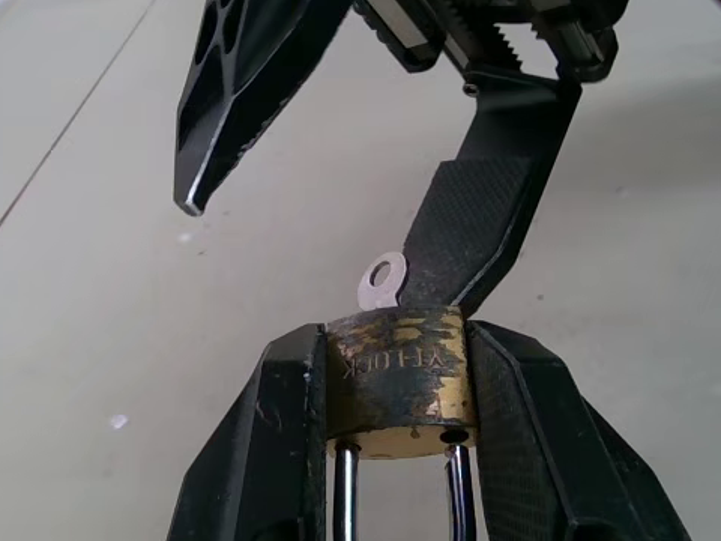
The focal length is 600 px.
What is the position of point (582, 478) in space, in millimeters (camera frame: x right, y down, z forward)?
(23, 22, 61)

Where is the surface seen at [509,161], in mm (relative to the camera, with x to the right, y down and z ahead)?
(33, -24, 134)

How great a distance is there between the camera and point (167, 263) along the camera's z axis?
240mm

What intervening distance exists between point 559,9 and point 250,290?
0.146 m

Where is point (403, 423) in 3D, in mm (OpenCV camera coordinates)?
(6, 22, 84)

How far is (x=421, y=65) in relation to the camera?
145 millimetres

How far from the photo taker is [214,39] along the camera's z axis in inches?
3.69

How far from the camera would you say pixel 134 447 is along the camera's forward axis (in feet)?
0.588

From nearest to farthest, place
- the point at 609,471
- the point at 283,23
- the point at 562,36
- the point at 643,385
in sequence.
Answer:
the point at 609,471 → the point at 283,23 → the point at 562,36 → the point at 643,385

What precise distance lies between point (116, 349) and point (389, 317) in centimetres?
14.9

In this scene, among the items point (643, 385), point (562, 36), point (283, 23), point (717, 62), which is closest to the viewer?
point (283, 23)

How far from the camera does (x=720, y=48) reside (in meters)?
0.316

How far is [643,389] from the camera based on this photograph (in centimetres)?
17.5

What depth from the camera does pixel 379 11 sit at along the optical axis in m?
0.134

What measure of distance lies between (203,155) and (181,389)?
0.125 meters

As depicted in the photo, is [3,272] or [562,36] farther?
[3,272]

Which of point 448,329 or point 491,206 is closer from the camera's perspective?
point 448,329

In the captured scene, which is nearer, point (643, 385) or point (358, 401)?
point (358, 401)

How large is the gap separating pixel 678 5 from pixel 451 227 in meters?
0.322

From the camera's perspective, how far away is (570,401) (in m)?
0.070

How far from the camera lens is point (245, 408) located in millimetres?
72

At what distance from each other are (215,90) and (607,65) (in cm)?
8.5
